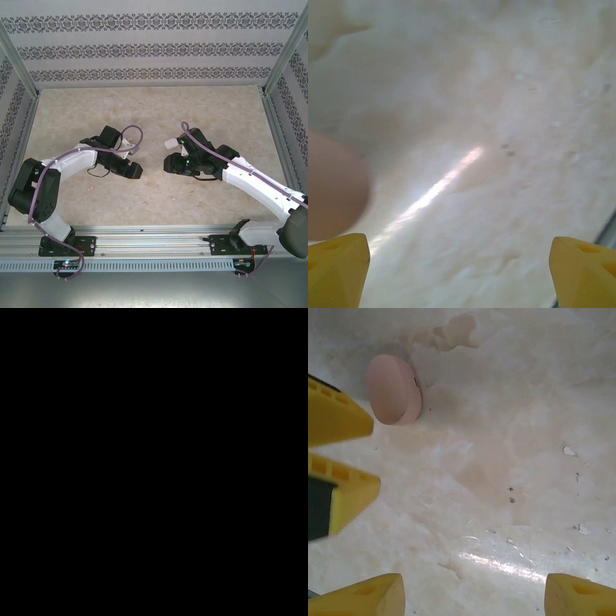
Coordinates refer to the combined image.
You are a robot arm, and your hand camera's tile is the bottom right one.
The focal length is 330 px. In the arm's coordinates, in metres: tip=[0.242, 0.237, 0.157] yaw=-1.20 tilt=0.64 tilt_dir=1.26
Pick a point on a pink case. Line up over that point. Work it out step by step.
Pink case: pixel (394, 388)
Spot straight below the gripper: (581, 506)
Gap right in the picture ≈ -0.146 m
Gap up in the picture ≈ 0.088 m
Picture right, in the arm's axes = (cos(yaw), sin(yaw)) = (cos(-1.20), sin(-1.20)) = (0.362, -0.932)
Picture up, in the arm's axes = (-sin(yaw), cos(yaw)) = (0.932, 0.362)
Move = gap right × picture right + gap up × picture up = -0.146 × (0.362, -0.932) + 0.088 × (0.932, 0.362) = (0.029, 0.168) m
New position = tip + move = (0.242, 0.237) + (0.029, 0.168) = (0.271, 0.405) m
Distance to move = √(0.029² + 0.168²) = 0.170 m
Already lined up (within 0.02 m)? 0.170 ≥ 0.02, so no
